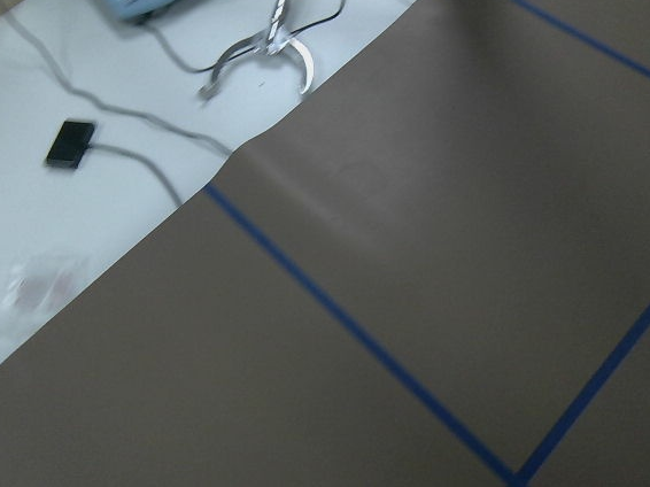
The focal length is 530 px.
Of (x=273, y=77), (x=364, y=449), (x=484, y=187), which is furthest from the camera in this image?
(x=273, y=77)

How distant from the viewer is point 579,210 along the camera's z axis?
1.597 feet

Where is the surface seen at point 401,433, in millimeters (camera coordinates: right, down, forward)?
(61, 151, 422)

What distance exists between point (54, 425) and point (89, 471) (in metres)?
0.053

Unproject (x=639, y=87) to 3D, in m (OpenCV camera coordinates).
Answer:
(0.322, -0.160, 0.536)

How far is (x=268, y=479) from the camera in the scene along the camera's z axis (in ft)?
1.375

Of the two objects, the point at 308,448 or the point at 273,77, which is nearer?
the point at 308,448

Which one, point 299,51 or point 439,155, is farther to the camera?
point 299,51

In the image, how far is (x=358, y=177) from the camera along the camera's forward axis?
1.734ft

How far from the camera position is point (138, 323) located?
0.490 meters

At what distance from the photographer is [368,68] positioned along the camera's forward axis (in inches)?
23.42

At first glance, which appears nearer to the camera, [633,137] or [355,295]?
[355,295]

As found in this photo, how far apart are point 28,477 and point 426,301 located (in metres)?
0.363

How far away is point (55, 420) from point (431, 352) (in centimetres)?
32.5

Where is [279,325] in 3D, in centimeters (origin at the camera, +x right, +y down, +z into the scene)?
(-4.0, 7.2, 47.1)

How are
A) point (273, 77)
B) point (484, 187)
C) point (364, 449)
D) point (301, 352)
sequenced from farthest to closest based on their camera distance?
point (273, 77) → point (484, 187) → point (301, 352) → point (364, 449)

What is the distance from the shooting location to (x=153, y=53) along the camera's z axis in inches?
29.22

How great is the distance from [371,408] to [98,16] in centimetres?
69.1

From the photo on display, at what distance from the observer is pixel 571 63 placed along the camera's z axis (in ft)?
1.834

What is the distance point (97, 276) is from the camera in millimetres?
574

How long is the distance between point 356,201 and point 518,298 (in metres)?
0.173

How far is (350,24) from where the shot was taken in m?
0.704

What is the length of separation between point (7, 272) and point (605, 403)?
1.985ft
